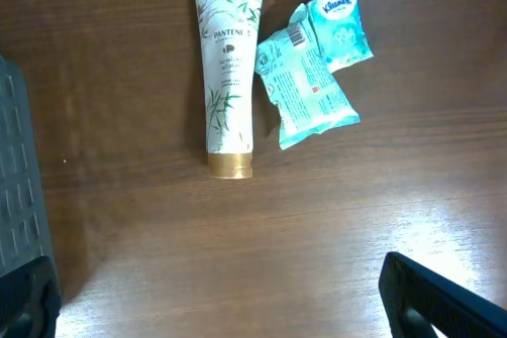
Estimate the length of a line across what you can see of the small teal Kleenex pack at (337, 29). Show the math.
Physical size ≈ 4.6 cm
Endpoints: (316, 35), (361, 24)
Apparent size = √((361 − 316)² + (35 − 24)²) = 46 px
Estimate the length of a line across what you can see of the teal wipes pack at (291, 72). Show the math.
Physical size ≈ 11.2 cm
Endpoints: (273, 33), (320, 133)
Apparent size = √((320 − 273)² + (133 − 33)²) = 110 px
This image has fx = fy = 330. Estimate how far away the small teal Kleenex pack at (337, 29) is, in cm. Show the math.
Depth = focal length × physical size ÷ apparent size = 330 × 4.6 ÷ 46 = 33.0 cm
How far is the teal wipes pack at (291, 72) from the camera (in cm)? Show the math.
Depth = focal length × physical size ÷ apparent size = 330 × 11.2 ÷ 110 = 33.6 cm
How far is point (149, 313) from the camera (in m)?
0.407
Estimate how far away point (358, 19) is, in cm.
32.4
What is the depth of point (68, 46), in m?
0.357
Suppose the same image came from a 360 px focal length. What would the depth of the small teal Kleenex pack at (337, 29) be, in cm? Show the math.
Depth = focal length × physical size ÷ apparent size = 360 × 4.6 ÷ 46 = 36.0 cm
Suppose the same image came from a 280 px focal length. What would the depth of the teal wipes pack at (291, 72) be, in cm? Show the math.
Depth = focal length × physical size ÷ apparent size = 280 × 11.2 ÷ 110 = 28.5 cm
